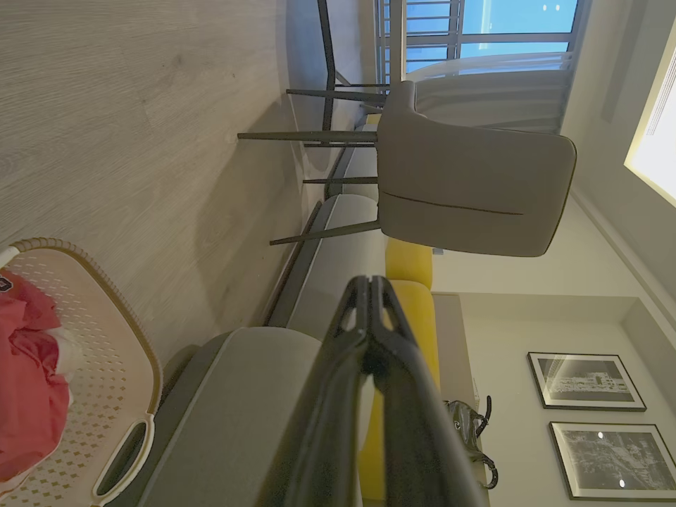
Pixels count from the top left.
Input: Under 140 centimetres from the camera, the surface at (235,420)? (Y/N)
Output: Y
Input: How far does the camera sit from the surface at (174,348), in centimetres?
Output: 76.6 centimetres
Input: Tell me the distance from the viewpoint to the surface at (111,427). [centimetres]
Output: 46.8 centimetres
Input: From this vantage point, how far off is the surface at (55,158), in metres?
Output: 0.509 metres
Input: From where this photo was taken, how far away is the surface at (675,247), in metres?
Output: 2.098 metres
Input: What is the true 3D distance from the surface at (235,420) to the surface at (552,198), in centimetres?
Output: 87.1 centimetres
